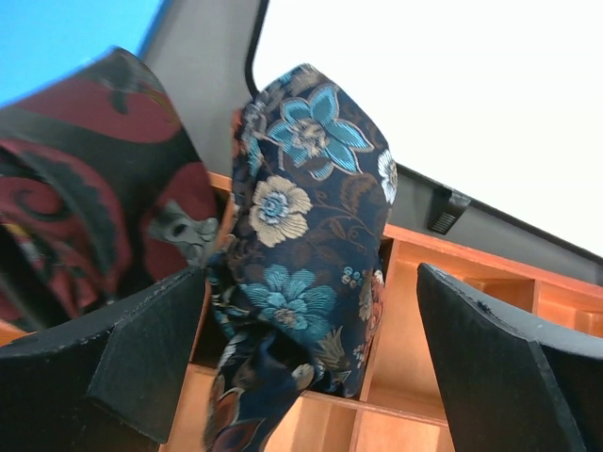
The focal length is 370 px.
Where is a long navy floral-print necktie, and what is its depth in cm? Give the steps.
Position in the image: (296, 277)
Endpoints: (278, 423), (321, 73)
Size in pixels = sqrt((321 - 278)^2 + (423 - 73)^2) = 353 px
True size ≈ 12.0 cm
Depth = focal length * true size / size in pixels = 370 * 12.0 / 353 = 12.6 cm
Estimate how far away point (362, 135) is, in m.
0.129
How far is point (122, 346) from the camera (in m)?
0.087
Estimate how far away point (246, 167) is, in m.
0.162
